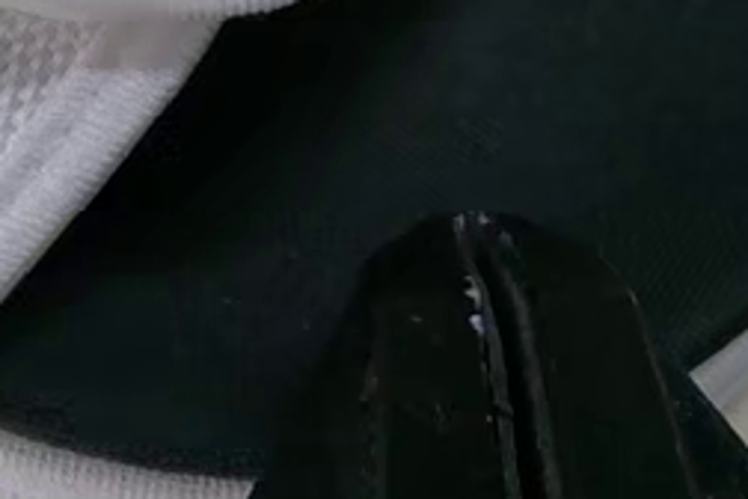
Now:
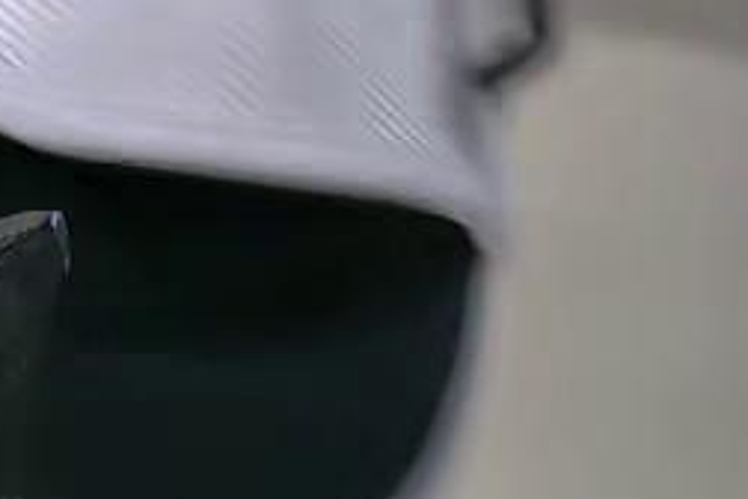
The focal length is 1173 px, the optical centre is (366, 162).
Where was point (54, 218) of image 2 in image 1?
on the gripper
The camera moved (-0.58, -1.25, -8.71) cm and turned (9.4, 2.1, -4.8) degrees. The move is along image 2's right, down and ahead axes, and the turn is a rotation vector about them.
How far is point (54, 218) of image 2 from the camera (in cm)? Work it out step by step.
Same point in image 1: it moves with the camera, so can't triangulate
Estimated depth ≈ 10.4 cm
